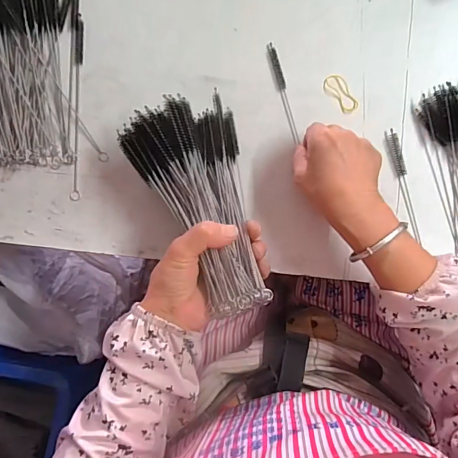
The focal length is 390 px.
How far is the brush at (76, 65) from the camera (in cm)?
41.4
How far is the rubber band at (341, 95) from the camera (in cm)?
44.2
